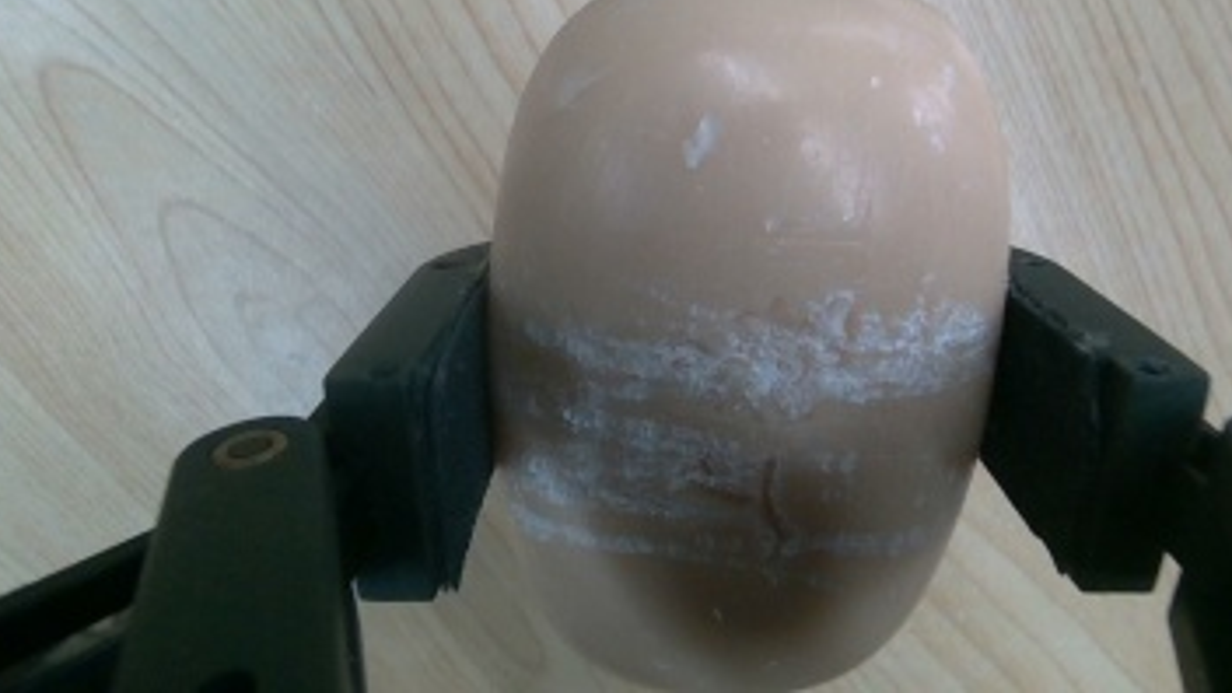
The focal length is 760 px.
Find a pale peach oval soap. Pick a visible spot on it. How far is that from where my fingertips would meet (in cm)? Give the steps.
Where the fingertips would meet: at (748, 316), depth ≈ 11.2 cm
Pale peach oval soap: at (754, 222), depth ≈ 6.8 cm
Ahead = object depth - fingertip depth = 6.8 - 11.2 = -4.4 cm
Right of the fingertips ≈ -0.3 cm
Down from the fingertips ≈ -1.1 cm
Straight-line distance = √(ahead² + right² + down²) = √((-4.4)² + (-0.3)² + (-1.1)²) = 4.5 cm
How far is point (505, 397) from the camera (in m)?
0.082
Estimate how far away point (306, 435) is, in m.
0.068
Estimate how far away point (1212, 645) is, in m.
0.065
